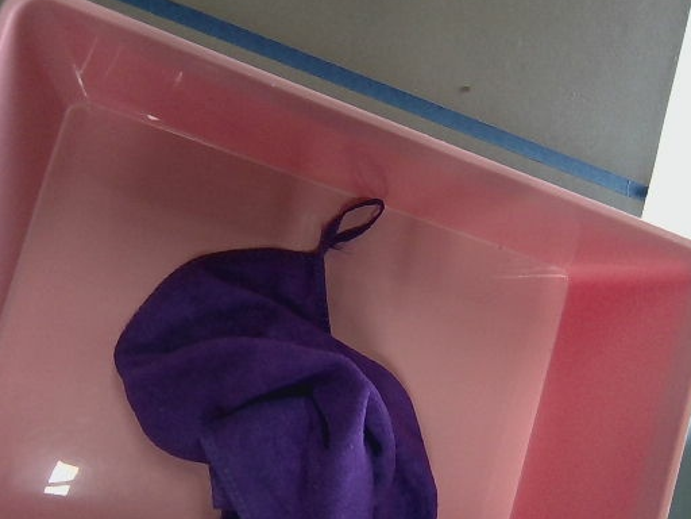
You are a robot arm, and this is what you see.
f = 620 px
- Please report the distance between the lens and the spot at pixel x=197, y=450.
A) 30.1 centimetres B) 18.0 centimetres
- A) 30.1 centimetres
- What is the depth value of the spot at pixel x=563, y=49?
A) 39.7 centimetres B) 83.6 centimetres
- A) 39.7 centimetres
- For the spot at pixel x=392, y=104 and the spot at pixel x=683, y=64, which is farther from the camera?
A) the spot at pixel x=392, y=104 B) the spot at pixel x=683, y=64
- B) the spot at pixel x=683, y=64
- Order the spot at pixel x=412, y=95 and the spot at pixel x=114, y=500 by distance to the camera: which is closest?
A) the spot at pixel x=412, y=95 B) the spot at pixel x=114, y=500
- B) the spot at pixel x=114, y=500
